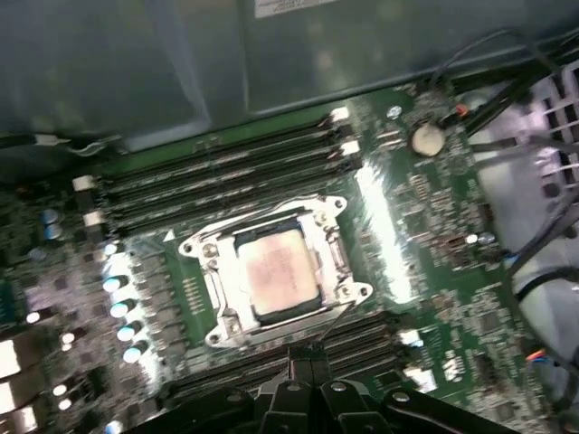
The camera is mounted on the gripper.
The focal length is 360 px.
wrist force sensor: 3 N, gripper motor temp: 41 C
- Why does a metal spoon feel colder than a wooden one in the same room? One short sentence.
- Metal conducts heat away from your hand faster than wood does.
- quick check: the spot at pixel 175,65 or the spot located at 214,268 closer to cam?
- the spot at pixel 175,65
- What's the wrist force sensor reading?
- 3 N
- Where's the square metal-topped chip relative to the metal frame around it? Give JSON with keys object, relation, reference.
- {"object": "square metal-topped chip", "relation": "in", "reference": "metal frame"}
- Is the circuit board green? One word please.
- Yes
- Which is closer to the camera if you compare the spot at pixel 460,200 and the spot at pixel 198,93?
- the spot at pixel 198,93
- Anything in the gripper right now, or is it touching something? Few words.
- Nothing clearly held
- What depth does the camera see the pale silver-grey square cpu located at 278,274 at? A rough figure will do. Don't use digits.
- two hundred eight millimetres
